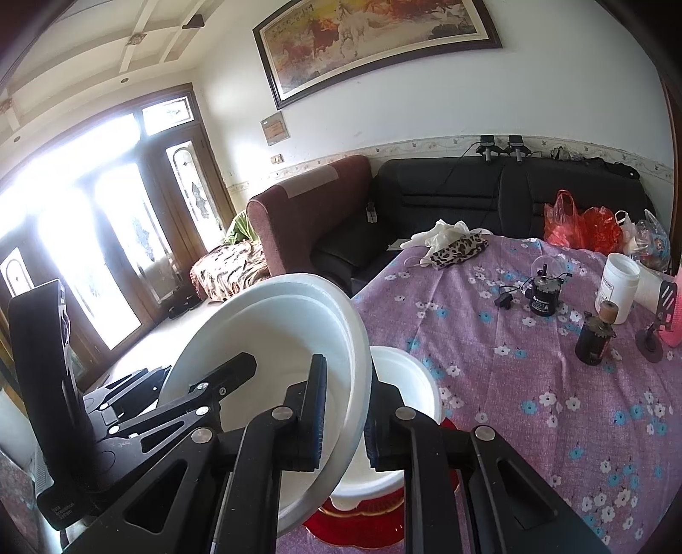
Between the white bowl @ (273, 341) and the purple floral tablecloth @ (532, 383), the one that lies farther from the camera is the purple floral tablecloth.
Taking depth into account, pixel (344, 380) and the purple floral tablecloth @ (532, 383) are 31.7 cm apart.
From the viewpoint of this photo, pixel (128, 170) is 196.2 cm away.
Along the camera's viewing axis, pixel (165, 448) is 7.5 cm out.
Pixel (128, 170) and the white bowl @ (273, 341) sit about 321.3 cm from each other.
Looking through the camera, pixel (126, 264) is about 216.5 cm away.
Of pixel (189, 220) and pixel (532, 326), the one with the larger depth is pixel (189, 220).
